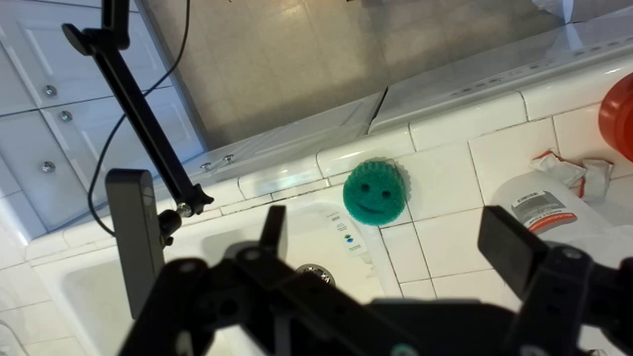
- Mirror the photo across its vertical centre line. From the round shiny knob near (47, 166), which way is the green sponge near (374, 198) now, right or left?
= left
- With columns numbered from the left edge, is the column shift that would bring the round shiny knob near (47, 166) to the centre negative or positive?
= positive
